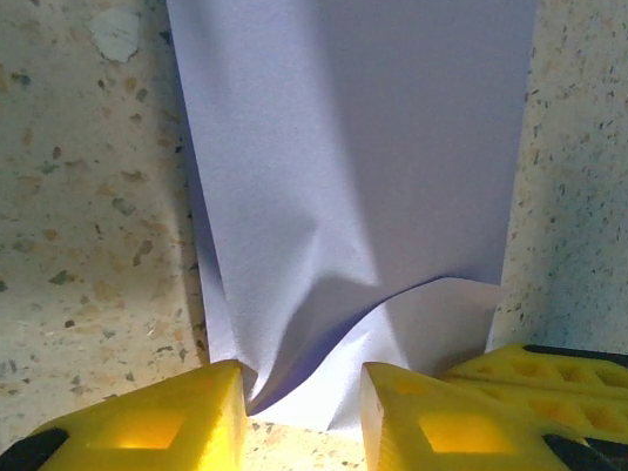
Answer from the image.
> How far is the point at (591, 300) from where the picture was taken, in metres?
0.194
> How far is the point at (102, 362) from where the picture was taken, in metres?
0.083
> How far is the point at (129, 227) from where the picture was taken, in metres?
0.079
